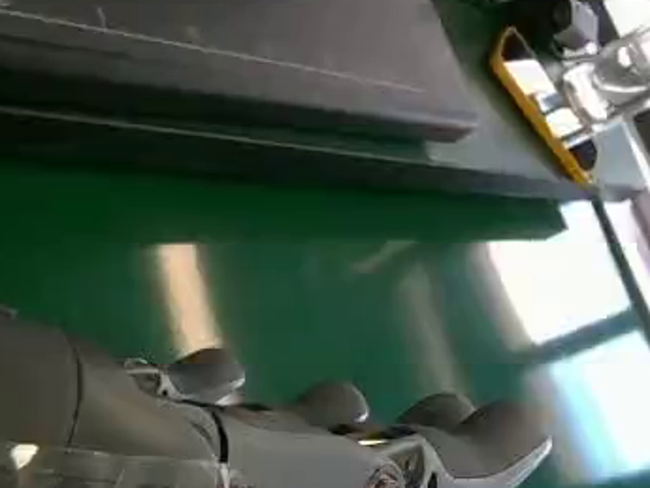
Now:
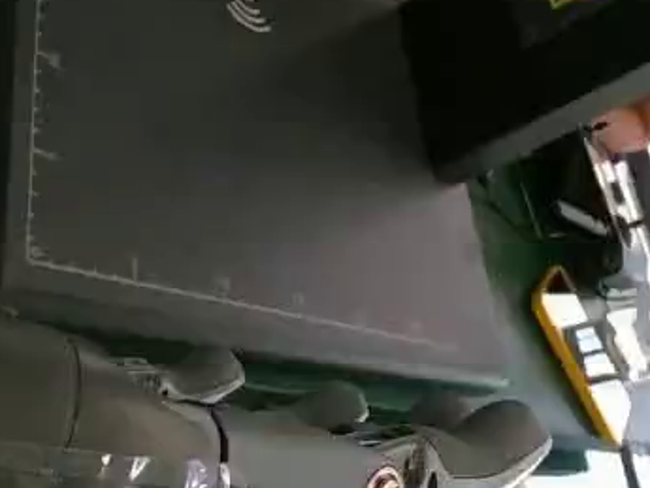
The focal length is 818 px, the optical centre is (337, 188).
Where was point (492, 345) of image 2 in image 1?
[459, 92]
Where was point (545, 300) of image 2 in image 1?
[504, 63]
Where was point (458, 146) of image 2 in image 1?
out of view
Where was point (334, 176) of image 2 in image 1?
out of view
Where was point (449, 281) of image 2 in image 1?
[406, 36]
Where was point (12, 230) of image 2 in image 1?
out of view
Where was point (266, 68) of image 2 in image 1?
out of view
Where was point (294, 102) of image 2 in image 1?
out of view
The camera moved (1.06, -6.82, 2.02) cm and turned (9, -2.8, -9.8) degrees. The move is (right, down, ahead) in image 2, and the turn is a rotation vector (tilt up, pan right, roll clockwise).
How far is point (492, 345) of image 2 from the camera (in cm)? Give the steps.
Match in image 1: (459, 92)
Lens distortion: small
Without the rotation = (459, 92) rotated by (-9, 2.8, 9.8) degrees = (503, 246)
Parallax in y = 246 - 345 = -99 px
Pixels from centre = 246 - 188 = 58 px
Depth = (focal length * move down - pixels from centre * move ahead) / parallax = (818 * (-6.82) - 58 * 2.02) / (-99) = (-5578.76 - 117.16) / (-99) = -5695.92 / (-99) = 57.5 cm
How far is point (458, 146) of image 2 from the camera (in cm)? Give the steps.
Match in image 1: out of view, so can't triangulate
Depth by eye: about 59.4 cm
